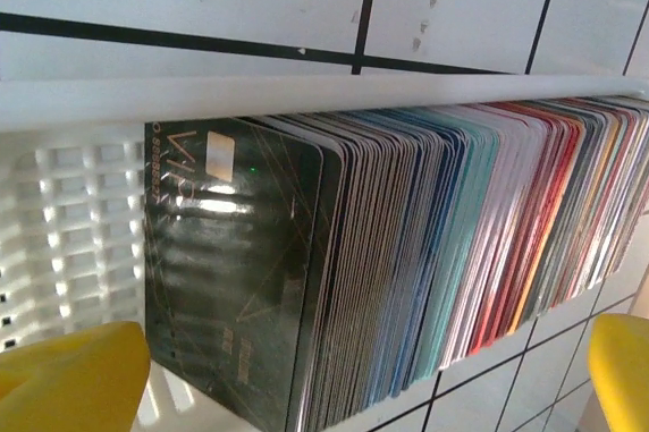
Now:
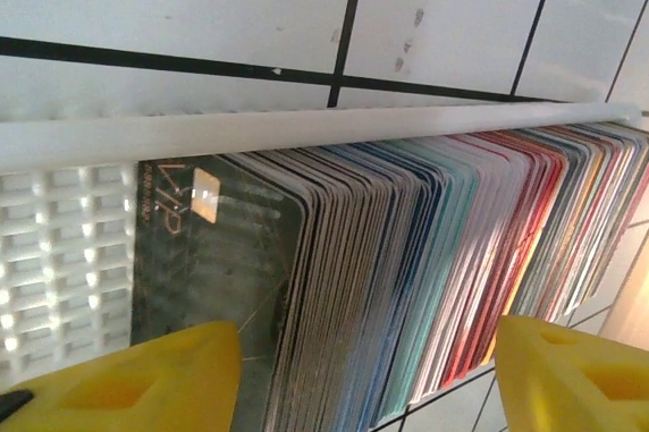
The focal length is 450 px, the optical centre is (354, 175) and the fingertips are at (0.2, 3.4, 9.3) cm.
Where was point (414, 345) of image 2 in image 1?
[443, 306]
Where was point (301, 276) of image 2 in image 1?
[335, 226]
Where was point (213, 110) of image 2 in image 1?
[240, 76]
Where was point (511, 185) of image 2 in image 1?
[530, 148]
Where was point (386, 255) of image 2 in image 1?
[414, 212]
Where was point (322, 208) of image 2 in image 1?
[354, 160]
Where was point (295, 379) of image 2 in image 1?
[331, 332]
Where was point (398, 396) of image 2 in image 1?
[429, 358]
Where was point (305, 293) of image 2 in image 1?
[340, 244]
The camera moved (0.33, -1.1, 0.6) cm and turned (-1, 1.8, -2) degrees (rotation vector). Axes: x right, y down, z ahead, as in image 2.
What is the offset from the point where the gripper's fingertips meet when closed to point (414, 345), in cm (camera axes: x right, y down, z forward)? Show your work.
Same point in image 1: (443, 306)
Lens distortion: small
Corrected for the turn = (443, 306) rotated by (1, -1.8, 2) degrees = (424, 300)
Shift in y = 300 - 345 = -45 px
Pixels from centre = 300 - 175 = 125 px
Depth = (focal length * move down - pixels from centre * move ahead) / shift = (450 * (-1.1) - 125 * 0.6) / (-45) = (-495 - 75) / (-45) = -570 / (-45) = 12.7 cm
Right of the camera = (x - centre x) * depth / focal length = (414 - 354) * 12.7 / 450 = 1.7 cm
Down from the camera = (y - centre y) * depth / focal length = (345 - 175) * 12.7 / 450 = 4.8 cm
From the fingertips = (right, down, depth) - fingertips = (1.7, 4.8, 12.7) - (0.2, 3.4, 9.3) = (1.5, 1.4, 3.4) cm
Would closing now pinch that exact spot? no
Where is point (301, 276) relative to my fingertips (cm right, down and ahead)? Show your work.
Same point in image 1: (335, 226)
Lens distortion: small
Corrected for the turn = (335, 226) rotated by (1, -1.8, 2) degrees = (319, 217)
Shift in y = 217 - 276 = -59 px
Pixels from centre = 217 - 175 = 42 px
Depth = (focal length * move down - pixels from centre * move ahead) / shift = (450 * (-1.1) - 42 * 0.6) / (-59) = (-495 - 25.2) / (-59) = -520.2 / (-59) = 8.8 cm
Right of the camera = (x - centre x) * depth / focal length = (301 - 354) * 8.8 / 450 = -1.0 cm
Down from the camera = (y - centre y) * depth / focal length = (276 - 175) * 8.8 / 450 = 2.0 cm
From the fingertips = (right, down, depth) - fingertips = (-1.0, 2.0, 8.8) - (0.2, 3.4, 9.3) = (-1.2, -1.4, -0.5) cm
Would closing now pinch that exact spot? maybe
